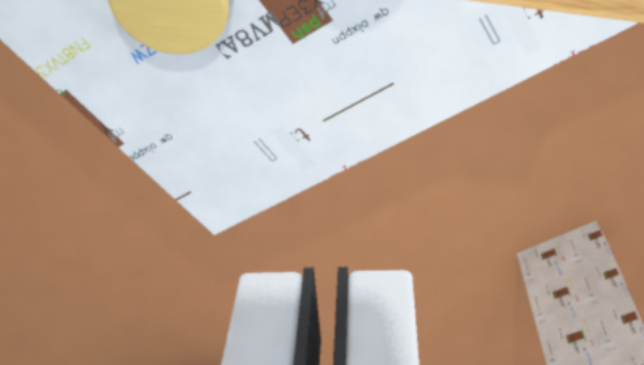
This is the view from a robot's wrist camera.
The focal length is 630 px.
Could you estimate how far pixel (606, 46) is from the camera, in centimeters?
139.9 cm
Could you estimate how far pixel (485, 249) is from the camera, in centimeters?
183.4 cm
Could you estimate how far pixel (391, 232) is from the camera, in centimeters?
180.4 cm
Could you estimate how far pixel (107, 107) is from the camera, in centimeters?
55.9 cm
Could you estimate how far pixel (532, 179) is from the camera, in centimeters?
165.9 cm
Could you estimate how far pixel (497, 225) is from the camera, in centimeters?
177.2 cm
